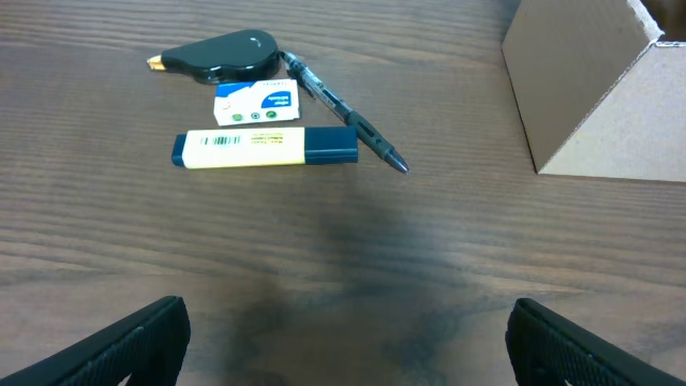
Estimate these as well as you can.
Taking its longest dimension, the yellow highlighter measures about 4.5 inches.
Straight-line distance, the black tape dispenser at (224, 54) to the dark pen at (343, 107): 3.9 inches.
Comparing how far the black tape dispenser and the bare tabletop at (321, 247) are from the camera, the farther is the black tape dispenser.
